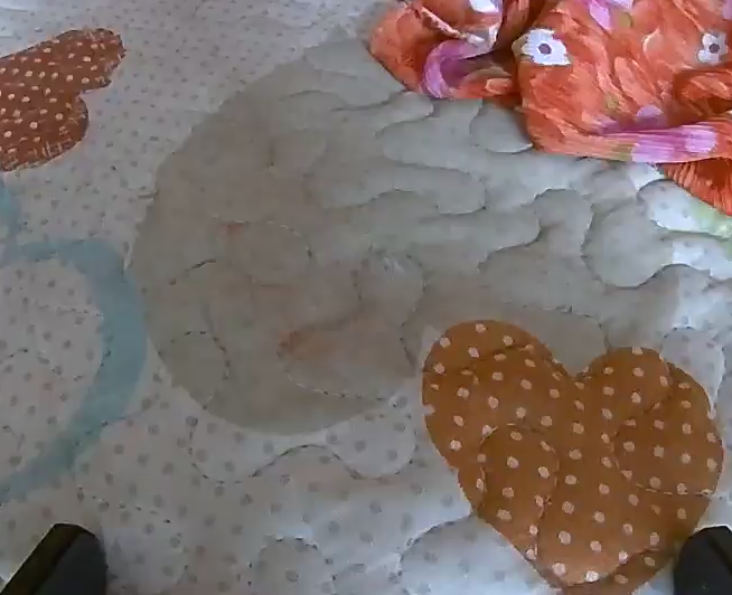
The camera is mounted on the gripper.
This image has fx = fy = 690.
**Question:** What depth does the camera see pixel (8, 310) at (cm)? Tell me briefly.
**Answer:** About 13.5 cm.

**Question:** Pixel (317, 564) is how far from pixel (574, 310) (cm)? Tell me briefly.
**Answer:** Just about 7.1 cm.

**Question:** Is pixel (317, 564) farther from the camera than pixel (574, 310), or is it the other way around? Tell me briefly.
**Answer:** Pixel (574, 310) is more distant.

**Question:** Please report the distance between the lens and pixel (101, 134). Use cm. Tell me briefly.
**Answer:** Close to 16.7 cm.

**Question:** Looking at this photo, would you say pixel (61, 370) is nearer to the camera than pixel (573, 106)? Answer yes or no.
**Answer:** yes

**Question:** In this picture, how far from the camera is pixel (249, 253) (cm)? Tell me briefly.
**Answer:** I'd estimate 14.4 cm.

